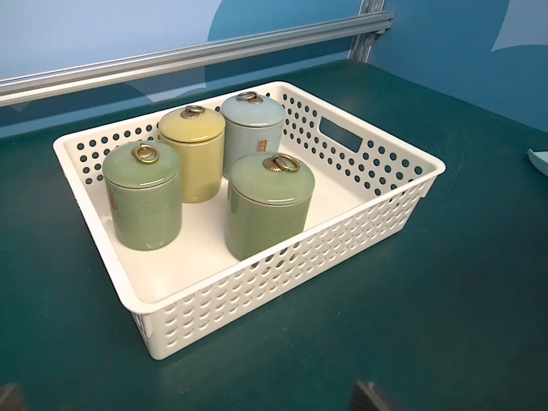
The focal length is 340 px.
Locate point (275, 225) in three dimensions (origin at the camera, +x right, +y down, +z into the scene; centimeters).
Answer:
(-0.2, 1.7, 31.1)

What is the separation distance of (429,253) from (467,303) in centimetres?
5.5

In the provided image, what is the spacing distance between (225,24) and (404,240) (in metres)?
0.47

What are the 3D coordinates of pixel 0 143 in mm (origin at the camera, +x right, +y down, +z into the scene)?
(-409, -87, 425)

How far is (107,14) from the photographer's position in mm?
482

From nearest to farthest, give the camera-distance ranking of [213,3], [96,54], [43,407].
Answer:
[43,407], [96,54], [213,3]

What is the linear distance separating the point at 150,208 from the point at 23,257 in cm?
14.5

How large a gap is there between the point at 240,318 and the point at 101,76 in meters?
0.42

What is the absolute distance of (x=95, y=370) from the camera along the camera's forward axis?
24.1 centimetres

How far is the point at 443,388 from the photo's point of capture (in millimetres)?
294

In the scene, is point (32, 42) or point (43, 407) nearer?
point (43, 407)

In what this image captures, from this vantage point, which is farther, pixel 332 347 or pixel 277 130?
pixel 277 130

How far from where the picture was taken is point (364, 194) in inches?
17.50

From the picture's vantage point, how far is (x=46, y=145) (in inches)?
17.04

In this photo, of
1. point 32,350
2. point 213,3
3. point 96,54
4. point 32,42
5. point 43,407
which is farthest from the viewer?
point 213,3

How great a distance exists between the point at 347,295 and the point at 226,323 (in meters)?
0.12

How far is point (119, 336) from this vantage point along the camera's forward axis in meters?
0.26

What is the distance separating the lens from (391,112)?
631mm

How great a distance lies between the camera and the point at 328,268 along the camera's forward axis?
0.35 metres

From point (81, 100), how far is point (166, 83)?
0.16 metres

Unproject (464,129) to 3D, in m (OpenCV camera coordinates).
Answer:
(0.279, -0.110, 0.608)

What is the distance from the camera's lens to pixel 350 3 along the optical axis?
0.79 m
